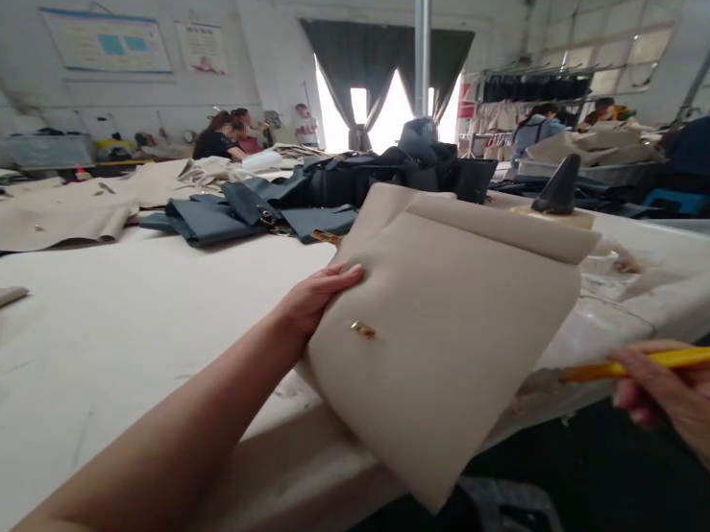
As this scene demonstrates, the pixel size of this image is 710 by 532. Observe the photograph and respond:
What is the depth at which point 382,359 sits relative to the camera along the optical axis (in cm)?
26.3

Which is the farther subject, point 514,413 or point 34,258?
point 34,258

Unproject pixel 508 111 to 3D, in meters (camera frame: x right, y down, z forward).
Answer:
(2.687, -3.596, 4.948)

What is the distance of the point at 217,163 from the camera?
207.2 centimetres

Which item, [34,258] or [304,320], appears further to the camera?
[34,258]

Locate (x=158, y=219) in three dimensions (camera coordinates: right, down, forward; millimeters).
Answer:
(-557, -177, 876)

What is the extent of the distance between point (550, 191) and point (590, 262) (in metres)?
0.18

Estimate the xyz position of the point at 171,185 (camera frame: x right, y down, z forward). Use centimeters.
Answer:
(-70.7, -41.5, 117.4)

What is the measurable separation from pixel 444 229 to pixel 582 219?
39.1 cm

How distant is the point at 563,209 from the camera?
1.775ft

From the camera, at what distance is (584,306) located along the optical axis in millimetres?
446

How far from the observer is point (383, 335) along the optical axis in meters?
0.27

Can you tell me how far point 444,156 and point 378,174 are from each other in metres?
0.21

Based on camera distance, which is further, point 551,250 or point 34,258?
point 34,258

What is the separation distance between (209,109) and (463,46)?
6.90 metres

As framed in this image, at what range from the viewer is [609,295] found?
46.7 centimetres

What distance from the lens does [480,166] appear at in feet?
2.94

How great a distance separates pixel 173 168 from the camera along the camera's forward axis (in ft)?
4.51

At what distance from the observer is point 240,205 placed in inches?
31.03

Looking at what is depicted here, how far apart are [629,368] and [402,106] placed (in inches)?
315.72

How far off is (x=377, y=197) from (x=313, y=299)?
25.0 cm
